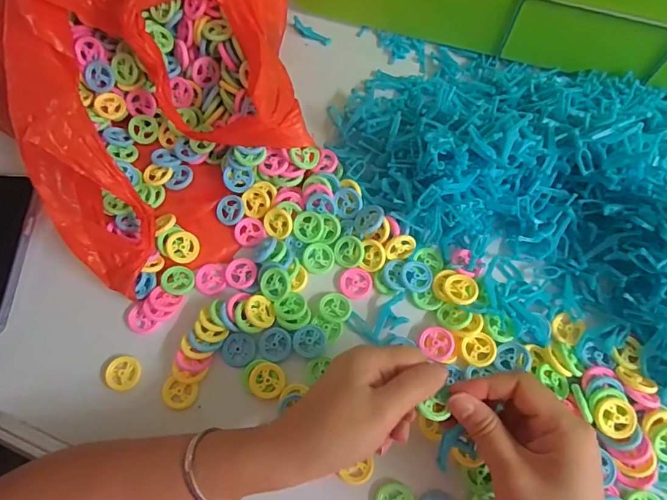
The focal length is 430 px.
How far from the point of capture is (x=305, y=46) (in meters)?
0.506

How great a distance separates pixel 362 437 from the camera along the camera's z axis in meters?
0.256

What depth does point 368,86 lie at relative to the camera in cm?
47.3

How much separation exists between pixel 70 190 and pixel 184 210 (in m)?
0.103

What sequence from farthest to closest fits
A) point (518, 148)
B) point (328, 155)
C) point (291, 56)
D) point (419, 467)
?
1. point (291, 56)
2. point (328, 155)
3. point (518, 148)
4. point (419, 467)

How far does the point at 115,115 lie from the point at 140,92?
1.37 inches

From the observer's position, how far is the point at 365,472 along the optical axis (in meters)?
0.338

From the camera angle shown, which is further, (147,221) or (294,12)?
(294,12)

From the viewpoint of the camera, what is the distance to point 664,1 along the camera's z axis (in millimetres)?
509

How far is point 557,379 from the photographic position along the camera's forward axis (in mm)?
353

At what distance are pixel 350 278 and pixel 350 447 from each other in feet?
0.558

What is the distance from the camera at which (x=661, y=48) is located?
1.404ft

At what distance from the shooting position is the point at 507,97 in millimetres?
455

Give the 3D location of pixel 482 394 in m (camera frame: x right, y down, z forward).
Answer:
(0.098, 0.095, 0.284)

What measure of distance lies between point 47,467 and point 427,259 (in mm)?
343

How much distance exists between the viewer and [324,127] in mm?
467

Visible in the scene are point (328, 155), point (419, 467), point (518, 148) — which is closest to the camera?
point (419, 467)

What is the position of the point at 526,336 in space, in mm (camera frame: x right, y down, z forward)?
(169, 76, 384)

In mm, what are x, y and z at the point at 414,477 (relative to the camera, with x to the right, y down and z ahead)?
(64, 180, 338)

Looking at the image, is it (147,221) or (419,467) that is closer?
(419,467)

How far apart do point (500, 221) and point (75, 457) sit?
0.403 meters

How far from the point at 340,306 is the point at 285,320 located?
0.051 m

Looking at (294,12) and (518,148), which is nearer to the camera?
(518,148)
